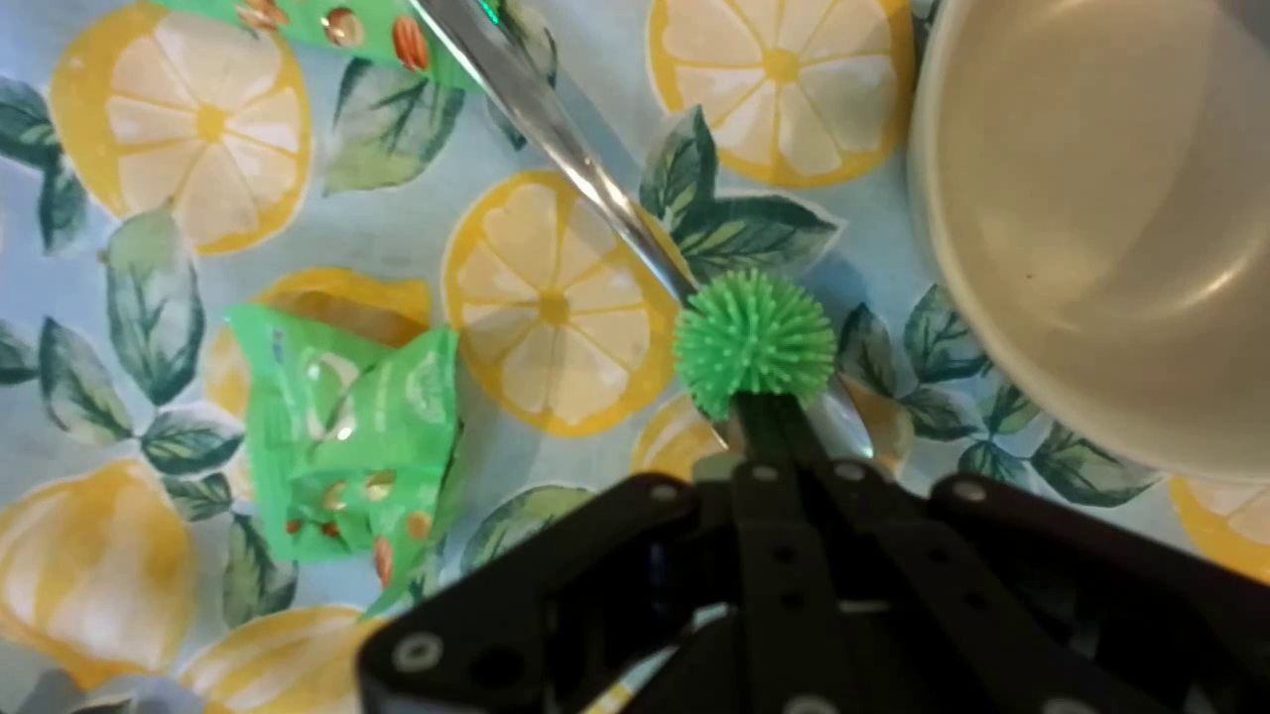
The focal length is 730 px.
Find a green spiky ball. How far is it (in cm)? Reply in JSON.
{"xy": [752, 341], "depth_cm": 17.0}
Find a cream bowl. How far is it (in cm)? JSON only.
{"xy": [1081, 199], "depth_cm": 20.4}
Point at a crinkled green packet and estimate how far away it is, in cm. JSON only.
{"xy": [341, 446], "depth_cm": 18.9}
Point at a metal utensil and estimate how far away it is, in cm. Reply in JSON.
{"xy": [596, 185], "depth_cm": 21.1}
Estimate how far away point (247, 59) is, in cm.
21.8
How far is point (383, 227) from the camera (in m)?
0.221
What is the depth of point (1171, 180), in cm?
20.2
